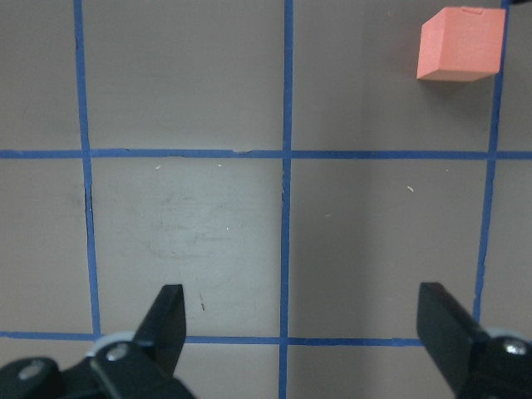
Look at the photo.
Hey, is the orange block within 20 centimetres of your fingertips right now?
No
